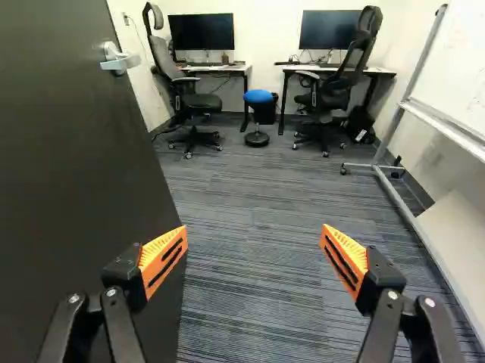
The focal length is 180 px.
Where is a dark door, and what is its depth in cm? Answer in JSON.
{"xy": [67, 181], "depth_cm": 35.1}
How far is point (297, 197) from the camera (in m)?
1.504
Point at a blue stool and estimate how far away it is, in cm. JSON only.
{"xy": [258, 96], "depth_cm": 181.6}
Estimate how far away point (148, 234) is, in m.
0.650
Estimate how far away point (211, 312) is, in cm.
87.1
